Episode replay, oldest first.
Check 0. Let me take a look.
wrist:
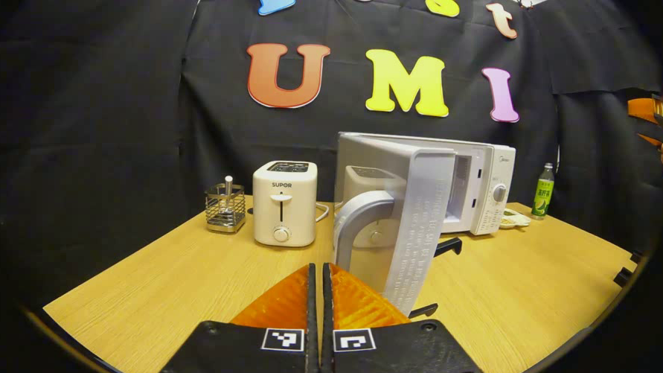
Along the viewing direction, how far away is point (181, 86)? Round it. 0.70 m
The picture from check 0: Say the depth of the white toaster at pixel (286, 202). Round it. 0.42 m
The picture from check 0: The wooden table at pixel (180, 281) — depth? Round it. 0.28 m
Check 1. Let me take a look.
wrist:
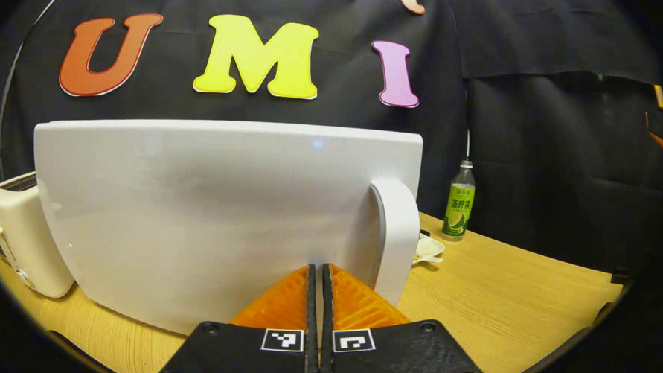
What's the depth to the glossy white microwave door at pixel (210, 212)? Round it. 0.13 m
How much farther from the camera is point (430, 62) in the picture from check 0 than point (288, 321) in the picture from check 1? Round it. 0.69 m
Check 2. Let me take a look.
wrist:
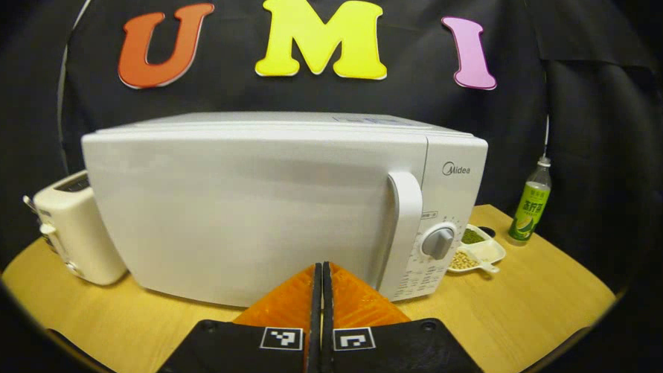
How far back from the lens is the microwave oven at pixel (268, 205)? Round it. 0.18 m
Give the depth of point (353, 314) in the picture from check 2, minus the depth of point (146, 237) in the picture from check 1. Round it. -0.02 m
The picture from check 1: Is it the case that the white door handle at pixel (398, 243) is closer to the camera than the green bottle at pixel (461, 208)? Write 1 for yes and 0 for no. 1
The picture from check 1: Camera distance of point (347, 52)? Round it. 0.62 m
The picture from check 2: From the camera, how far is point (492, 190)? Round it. 0.69 m
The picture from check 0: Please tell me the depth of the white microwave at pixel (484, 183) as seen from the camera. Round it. 0.44 m
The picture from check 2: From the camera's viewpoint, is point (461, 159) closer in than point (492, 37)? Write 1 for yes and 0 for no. 1
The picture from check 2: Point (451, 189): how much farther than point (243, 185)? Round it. 0.03 m
